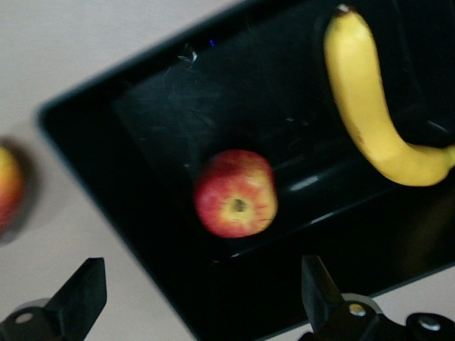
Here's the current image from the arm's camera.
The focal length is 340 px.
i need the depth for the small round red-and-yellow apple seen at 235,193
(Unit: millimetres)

264 millimetres

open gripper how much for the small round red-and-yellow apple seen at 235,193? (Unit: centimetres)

6.6 centimetres

